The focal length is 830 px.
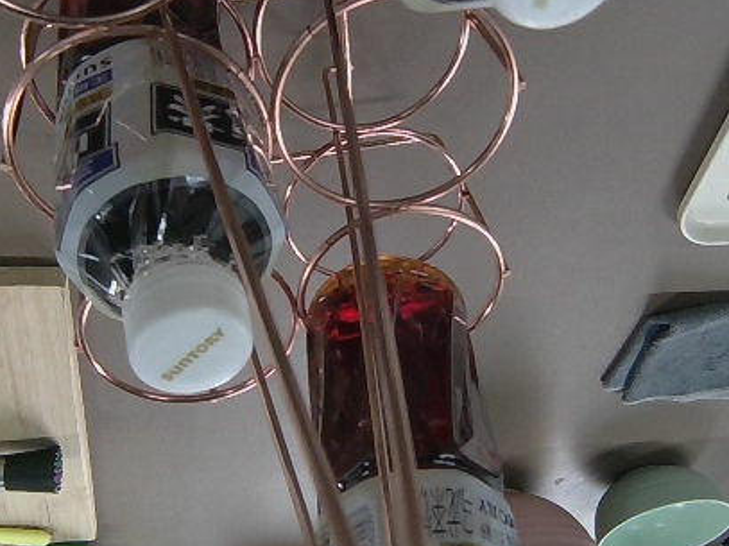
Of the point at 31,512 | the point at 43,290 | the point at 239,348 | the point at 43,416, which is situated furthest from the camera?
the point at 31,512

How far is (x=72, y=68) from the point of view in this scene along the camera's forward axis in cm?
31.8

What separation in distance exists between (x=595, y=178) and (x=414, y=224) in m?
0.113

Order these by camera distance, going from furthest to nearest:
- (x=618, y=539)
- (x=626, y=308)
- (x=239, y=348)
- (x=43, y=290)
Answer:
(x=618, y=539)
(x=626, y=308)
(x=43, y=290)
(x=239, y=348)

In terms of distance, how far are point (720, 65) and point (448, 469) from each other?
306 mm

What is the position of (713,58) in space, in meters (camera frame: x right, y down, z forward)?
(0.189, -0.116, 0.449)

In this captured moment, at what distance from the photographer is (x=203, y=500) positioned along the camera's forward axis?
72.2cm

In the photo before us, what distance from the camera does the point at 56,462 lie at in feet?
1.912

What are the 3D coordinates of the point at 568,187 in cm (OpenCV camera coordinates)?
(12.4, -5.2, 50.6)

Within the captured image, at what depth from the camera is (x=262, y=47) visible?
398 mm

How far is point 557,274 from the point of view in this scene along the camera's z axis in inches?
22.41

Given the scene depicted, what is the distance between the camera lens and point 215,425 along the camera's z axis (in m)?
0.636

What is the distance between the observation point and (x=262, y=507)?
748mm

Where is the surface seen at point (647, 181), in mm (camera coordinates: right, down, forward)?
(175, -56, 515)

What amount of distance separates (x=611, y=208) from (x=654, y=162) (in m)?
0.041

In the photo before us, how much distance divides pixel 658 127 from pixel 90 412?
0.425 m

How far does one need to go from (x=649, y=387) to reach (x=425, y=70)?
0.381 meters

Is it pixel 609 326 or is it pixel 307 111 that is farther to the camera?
pixel 609 326

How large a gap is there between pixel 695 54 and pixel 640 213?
119 mm

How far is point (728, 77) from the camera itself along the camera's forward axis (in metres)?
0.462

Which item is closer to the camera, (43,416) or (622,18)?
(622,18)

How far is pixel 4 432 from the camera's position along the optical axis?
57.1cm

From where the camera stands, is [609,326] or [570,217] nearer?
[570,217]
